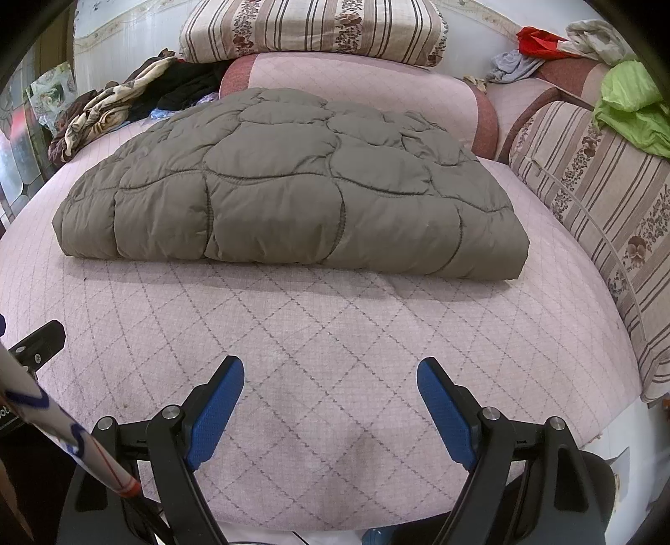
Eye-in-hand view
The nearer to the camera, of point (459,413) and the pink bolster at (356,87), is point (459,413).
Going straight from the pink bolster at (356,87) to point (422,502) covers 728 millimeters.
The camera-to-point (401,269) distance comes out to 203 millimeters.
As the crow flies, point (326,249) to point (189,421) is 144 millimeters.
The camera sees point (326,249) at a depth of 183 millimeters.
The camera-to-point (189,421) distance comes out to 63 millimeters.
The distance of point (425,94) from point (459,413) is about 717 millimeters.
